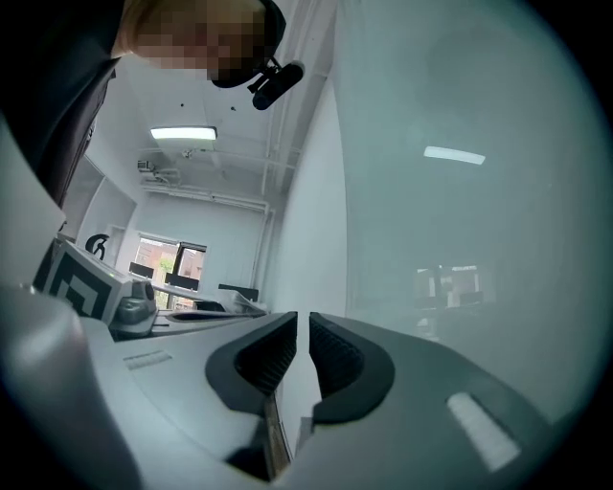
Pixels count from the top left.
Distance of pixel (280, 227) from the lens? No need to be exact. 336 centimetres.
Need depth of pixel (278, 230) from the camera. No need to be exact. 333 centimetres.
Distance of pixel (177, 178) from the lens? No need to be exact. 271 centimetres.
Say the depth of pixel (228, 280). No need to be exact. 275 centimetres.
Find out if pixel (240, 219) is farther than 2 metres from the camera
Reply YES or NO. YES.
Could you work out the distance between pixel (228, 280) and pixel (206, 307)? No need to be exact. 178 centimetres.
